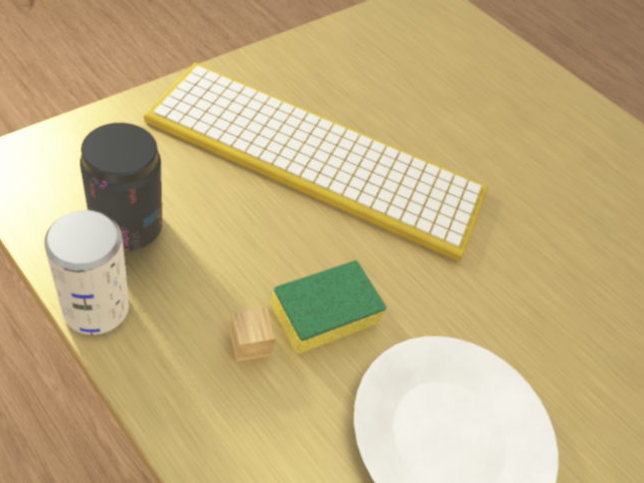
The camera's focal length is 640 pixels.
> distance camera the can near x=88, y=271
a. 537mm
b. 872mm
a
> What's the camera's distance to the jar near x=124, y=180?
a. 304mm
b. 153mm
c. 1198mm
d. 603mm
d
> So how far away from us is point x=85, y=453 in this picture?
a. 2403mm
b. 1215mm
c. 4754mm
b
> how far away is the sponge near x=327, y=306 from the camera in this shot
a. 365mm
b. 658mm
b
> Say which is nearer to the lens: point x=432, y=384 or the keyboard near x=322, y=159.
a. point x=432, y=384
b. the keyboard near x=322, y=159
a
